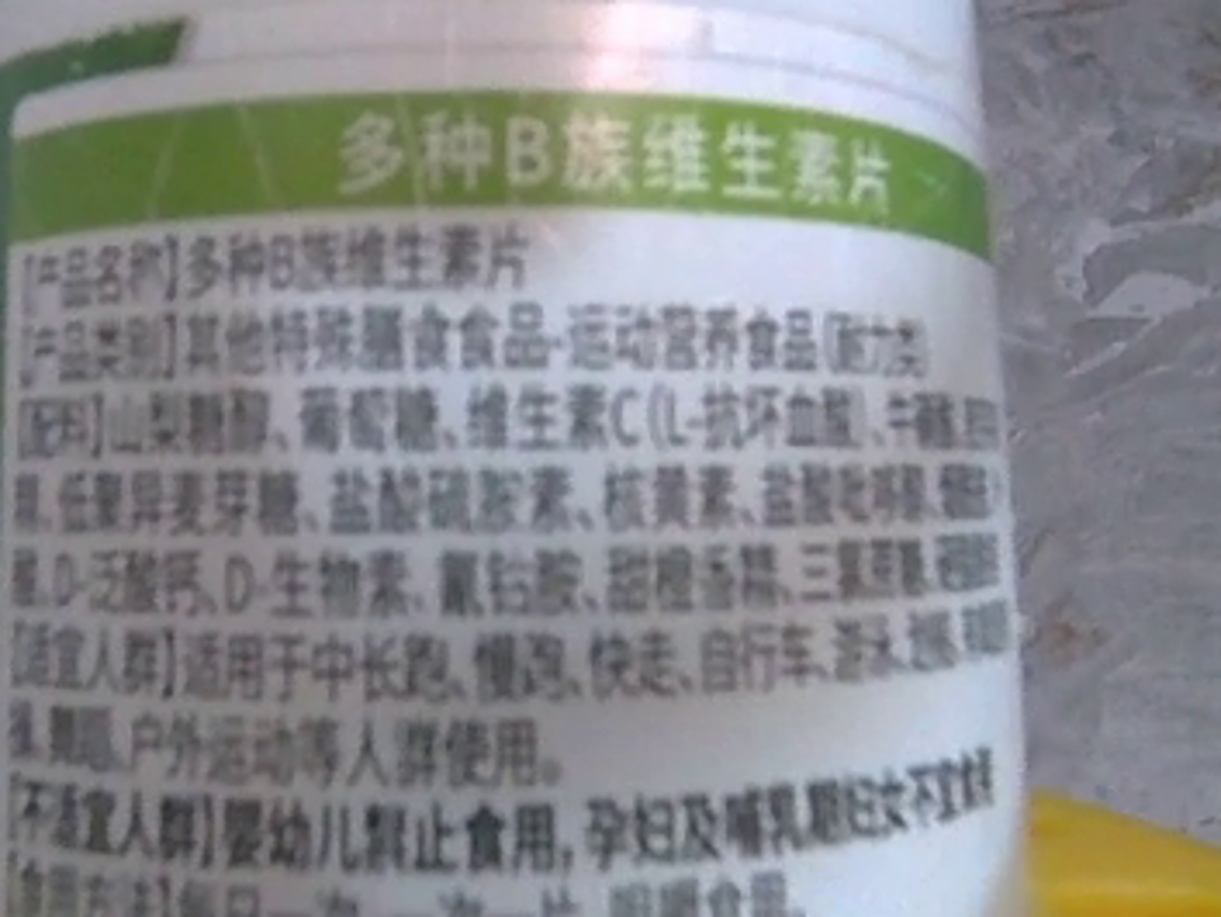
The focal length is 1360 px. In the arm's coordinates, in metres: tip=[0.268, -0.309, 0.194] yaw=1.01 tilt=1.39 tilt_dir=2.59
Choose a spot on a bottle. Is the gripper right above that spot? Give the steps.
Bottle: at (475, 628)
Going straight down, the gripper lands at: (485, 827)
Gap right in the image ~ 0.004 m
Gap up in the image ~ -0.022 m (as if seen from straight overhead; perspective puts the point's pixel above the landing spot)
Image right, in the arm's axes = (cos(yaw), sin(yaw)) = (cos(1.01), sin(1.01)) = (0.532, 0.847)
Image up, in the arm's axes = (-sin(yaw), cos(yaw)) = (-0.847, 0.532)
Move = gap right * image right + gap up * image up = 0.004 * (0.532, 0.847) + (-0.022) * (-0.847, 0.532) = (0.021, -0.008) m
Target = tip + move = (0.268, -0.309) + (0.021, -0.008) = (0.289, -0.317) m
Distance to move = sqrt(0.021**2 + (-0.008)**2) = 0.022 m
Lined up (within 0.02 m)? 0.022 >= 0.02, so no
